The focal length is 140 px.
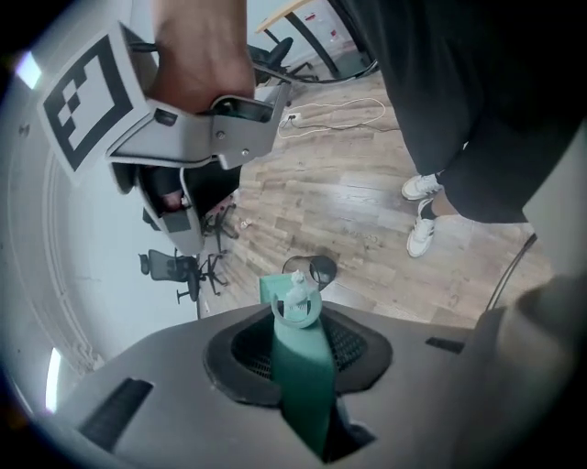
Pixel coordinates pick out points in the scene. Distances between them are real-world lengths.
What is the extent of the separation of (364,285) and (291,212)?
70.5 centimetres

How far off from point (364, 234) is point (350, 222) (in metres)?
0.106

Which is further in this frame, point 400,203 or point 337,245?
point 337,245

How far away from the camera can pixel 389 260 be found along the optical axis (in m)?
0.625

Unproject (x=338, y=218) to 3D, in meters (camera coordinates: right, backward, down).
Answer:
(0.272, -0.812, -0.096)

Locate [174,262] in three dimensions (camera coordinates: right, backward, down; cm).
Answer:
(-140.9, -131.6, 33.4)

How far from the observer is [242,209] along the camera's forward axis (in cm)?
150.1

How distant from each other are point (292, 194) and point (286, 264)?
1.861 ft

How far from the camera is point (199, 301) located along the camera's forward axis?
2754 mm

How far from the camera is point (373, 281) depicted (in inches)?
26.32

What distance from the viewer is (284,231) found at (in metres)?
1.078

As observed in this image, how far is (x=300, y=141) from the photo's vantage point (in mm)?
1032

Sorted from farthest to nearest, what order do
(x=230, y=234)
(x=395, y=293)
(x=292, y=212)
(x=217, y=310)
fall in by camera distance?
(x=217, y=310) → (x=230, y=234) → (x=292, y=212) → (x=395, y=293)

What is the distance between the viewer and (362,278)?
707mm

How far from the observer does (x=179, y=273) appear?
5.356 feet

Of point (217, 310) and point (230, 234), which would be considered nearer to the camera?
point (230, 234)

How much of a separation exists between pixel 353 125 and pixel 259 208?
104.7 cm
